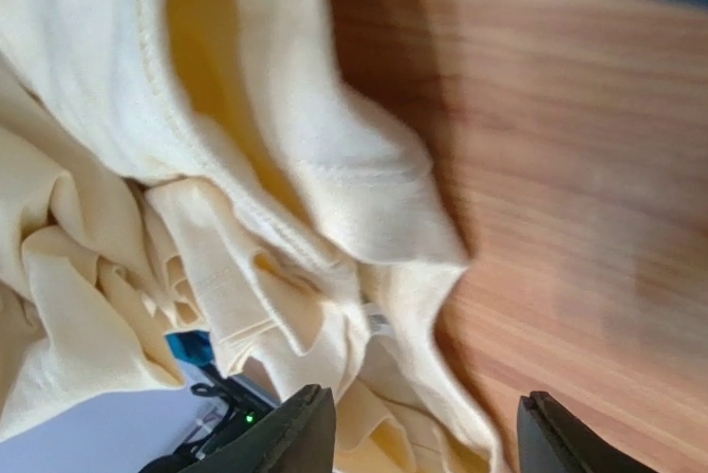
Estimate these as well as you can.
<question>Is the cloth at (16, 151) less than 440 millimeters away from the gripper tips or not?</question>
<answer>Yes.</answer>
